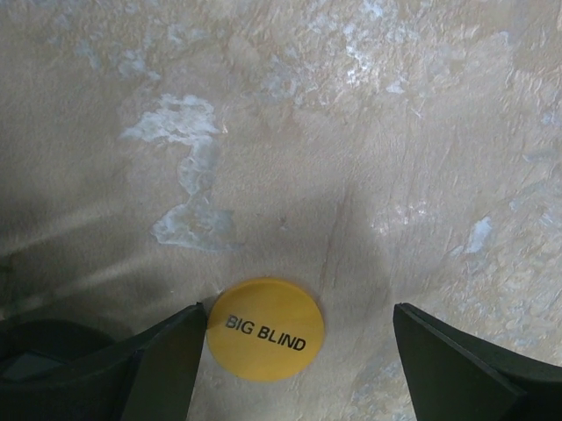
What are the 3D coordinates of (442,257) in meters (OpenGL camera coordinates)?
(0.067, -0.019, -0.153)

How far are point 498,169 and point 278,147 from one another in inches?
3.39

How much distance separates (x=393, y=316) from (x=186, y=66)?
0.406 feet

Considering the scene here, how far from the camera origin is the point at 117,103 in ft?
0.436

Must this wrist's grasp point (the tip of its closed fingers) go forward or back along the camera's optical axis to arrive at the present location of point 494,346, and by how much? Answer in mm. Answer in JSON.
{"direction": "back", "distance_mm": 58}

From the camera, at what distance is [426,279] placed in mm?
156

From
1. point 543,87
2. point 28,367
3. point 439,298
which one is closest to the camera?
point 28,367

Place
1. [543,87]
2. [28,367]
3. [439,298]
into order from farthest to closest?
[439,298] → [543,87] → [28,367]

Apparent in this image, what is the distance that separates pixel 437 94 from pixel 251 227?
0.085 meters

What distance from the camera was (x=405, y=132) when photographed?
0.139 m

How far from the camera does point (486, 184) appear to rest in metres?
0.145

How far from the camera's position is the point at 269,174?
14.2cm

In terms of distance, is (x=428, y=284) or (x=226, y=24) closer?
(x=226, y=24)

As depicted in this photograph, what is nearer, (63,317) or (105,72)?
(105,72)

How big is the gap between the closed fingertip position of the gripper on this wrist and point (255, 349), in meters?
0.032

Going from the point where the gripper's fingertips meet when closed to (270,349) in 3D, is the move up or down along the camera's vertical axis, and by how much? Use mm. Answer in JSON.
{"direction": "down", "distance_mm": 21}

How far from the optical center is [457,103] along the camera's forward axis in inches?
5.36

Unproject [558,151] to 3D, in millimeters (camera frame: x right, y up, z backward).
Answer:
(110, 23, -142)

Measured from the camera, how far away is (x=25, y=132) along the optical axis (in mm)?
135

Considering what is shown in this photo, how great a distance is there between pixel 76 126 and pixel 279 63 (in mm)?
73

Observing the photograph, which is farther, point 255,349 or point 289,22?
point 255,349

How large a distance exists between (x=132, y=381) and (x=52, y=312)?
92mm

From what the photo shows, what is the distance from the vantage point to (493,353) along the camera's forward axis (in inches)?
3.31

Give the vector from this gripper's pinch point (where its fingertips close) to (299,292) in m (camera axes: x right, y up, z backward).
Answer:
(0.001, 0.004, -0.009)

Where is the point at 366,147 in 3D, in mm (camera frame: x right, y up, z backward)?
(32, 23, -140)

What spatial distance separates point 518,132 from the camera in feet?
0.459

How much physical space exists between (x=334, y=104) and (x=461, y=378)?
0.095 metres
